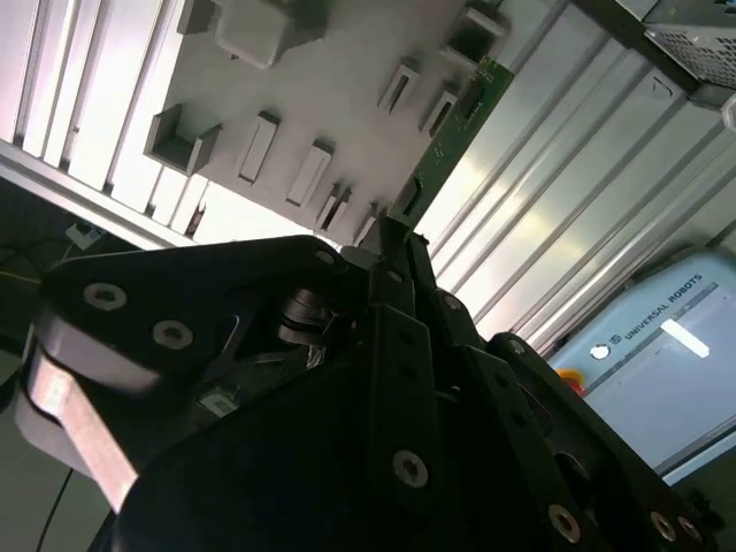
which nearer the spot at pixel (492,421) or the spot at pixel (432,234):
The spot at pixel (492,421)
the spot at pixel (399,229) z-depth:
0.160 m
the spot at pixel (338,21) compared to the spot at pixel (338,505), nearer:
The spot at pixel (338,505)
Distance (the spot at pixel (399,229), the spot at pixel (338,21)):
0.229 m
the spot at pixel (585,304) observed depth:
0.432 m
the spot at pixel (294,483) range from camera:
0.063 m
